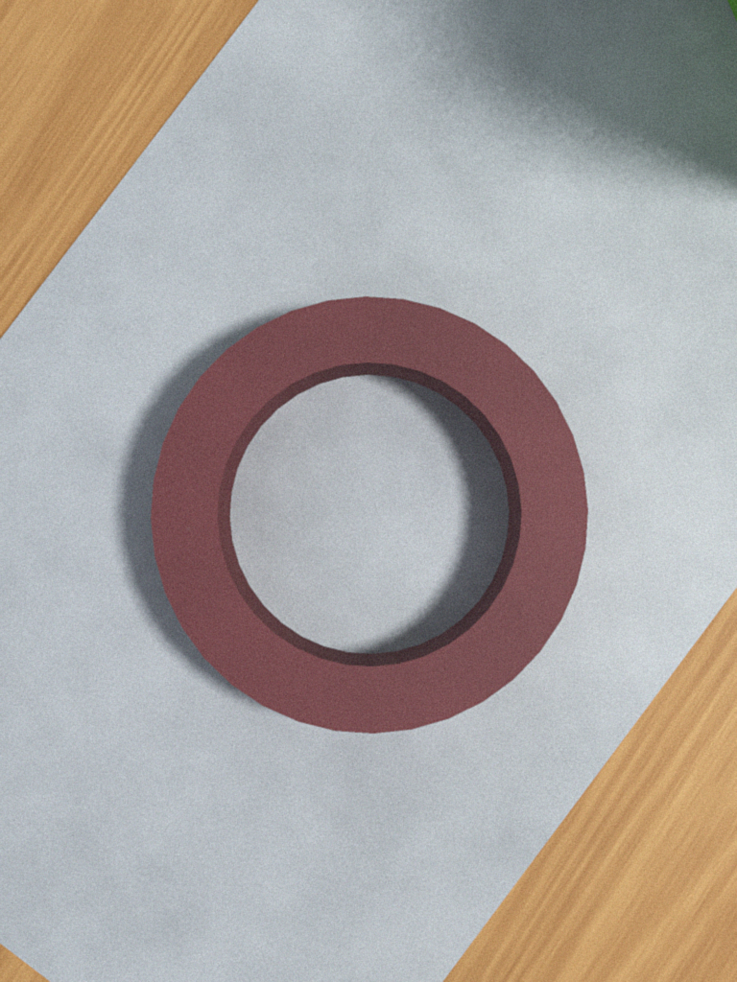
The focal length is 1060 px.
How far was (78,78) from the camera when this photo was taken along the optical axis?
0.957ft

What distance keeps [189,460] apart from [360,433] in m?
0.050

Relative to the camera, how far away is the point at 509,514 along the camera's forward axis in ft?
0.941

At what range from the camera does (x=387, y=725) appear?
0.262m

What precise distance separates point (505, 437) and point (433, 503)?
3.3 cm

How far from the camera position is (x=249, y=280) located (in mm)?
289

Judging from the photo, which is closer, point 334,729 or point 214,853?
point 334,729

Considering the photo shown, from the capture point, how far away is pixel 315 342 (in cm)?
26.4

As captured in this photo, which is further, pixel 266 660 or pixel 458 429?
pixel 458 429

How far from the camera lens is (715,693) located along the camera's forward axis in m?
0.288

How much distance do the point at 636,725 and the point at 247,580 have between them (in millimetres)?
113

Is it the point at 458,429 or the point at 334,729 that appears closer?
the point at 334,729

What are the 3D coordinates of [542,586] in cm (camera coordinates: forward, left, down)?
(26.3, -4.3, 2.4)

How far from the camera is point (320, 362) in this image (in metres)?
0.264

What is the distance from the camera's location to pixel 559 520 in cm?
26.3

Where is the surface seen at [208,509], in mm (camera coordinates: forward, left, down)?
(264, 40, 5)

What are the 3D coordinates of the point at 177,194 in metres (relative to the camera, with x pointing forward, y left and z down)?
(0.289, 0.052, -0.081)

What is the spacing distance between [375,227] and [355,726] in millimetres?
134

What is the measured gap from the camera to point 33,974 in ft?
0.940

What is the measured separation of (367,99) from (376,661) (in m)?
0.153

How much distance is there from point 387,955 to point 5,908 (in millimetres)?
104
